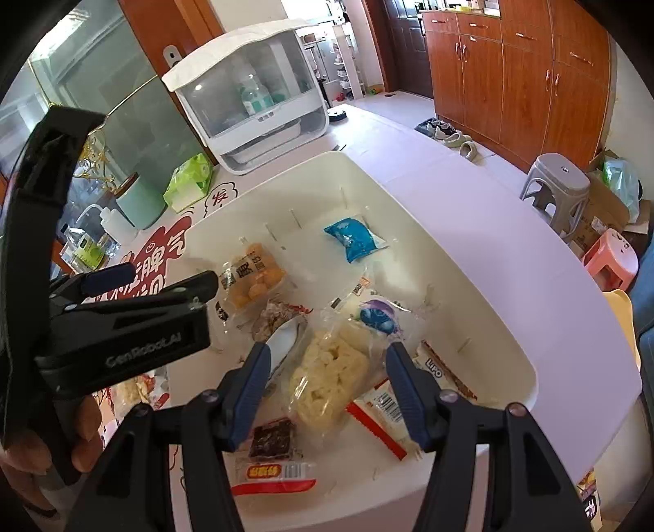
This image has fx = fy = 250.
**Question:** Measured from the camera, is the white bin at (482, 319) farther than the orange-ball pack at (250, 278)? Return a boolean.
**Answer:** false

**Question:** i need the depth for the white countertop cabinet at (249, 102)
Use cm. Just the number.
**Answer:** 36.7

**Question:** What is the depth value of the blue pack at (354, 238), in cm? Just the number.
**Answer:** 26.2

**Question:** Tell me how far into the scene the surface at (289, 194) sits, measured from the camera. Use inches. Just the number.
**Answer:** 11.4

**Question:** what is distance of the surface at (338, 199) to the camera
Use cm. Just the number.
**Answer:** 31.9

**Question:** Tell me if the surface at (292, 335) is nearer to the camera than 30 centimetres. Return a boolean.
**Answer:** true

